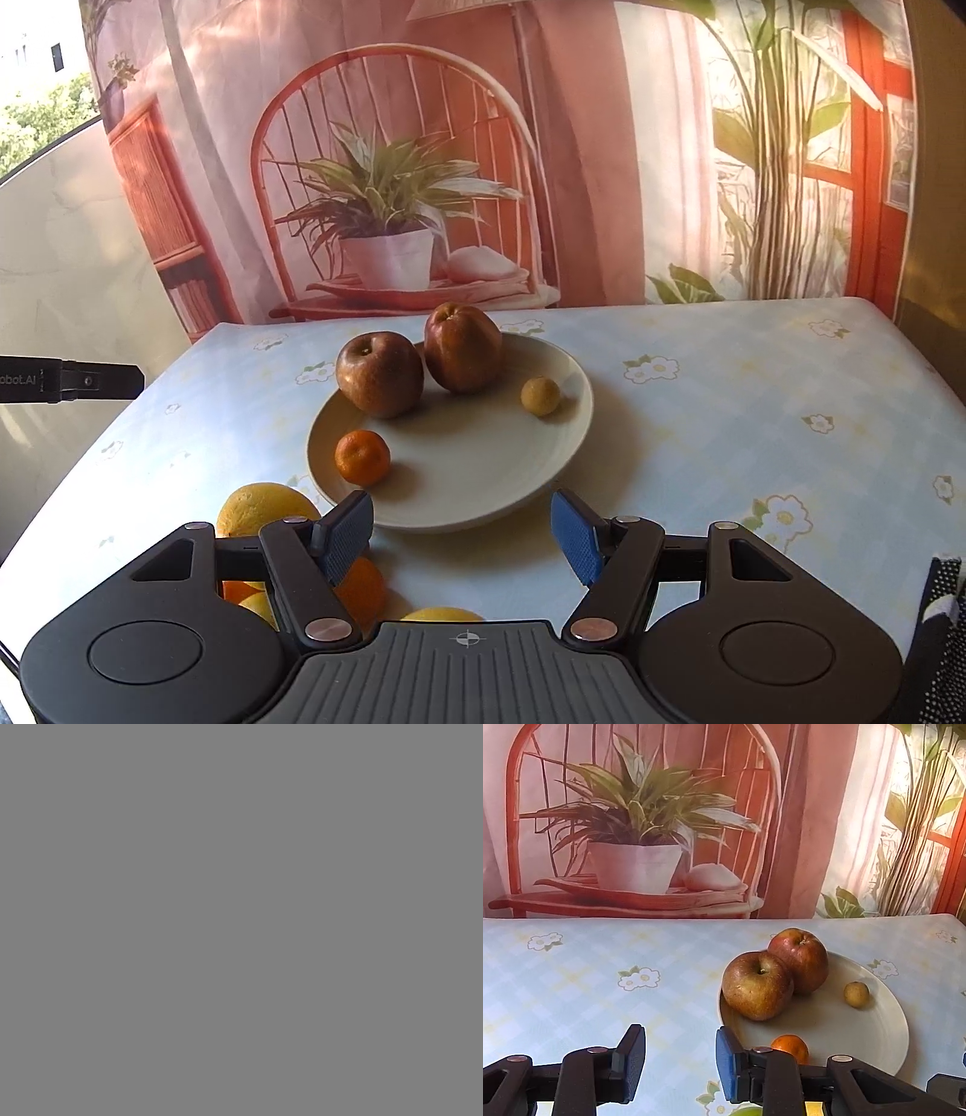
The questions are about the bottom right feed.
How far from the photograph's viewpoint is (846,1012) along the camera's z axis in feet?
1.08

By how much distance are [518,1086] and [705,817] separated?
0.43 m

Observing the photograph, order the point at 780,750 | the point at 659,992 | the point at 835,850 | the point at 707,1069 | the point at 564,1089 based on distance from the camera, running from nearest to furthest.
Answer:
the point at 564,1089 → the point at 707,1069 → the point at 659,992 → the point at 780,750 → the point at 835,850

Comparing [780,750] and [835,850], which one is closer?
[780,750]

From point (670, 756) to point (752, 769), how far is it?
105 mm

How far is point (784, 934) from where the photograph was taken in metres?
0.33

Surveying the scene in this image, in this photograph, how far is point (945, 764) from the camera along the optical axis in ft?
1.57

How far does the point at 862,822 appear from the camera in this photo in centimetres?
52.3

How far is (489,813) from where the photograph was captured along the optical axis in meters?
0.40

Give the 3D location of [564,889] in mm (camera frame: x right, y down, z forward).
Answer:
(-230, -48, 492)

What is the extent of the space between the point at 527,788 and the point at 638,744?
0.494 ft

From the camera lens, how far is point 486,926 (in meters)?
0.38

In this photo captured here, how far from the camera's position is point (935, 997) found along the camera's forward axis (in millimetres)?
369

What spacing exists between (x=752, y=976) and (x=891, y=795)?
0.41 meters

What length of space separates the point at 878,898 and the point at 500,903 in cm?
62.9

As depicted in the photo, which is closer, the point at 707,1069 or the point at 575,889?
the point at 707,1069

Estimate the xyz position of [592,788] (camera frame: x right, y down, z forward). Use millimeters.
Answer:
(-161, -168, 415)

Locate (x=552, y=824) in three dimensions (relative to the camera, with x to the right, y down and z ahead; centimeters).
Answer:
(-22.2, -13.1, 42.9)

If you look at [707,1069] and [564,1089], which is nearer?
[564,1089]

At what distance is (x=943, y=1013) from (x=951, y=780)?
0.40 meters

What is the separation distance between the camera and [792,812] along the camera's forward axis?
1.606 feet

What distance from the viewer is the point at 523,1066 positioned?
0.07 metres

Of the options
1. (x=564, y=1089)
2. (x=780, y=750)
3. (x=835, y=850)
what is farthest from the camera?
(x=835, y=850)
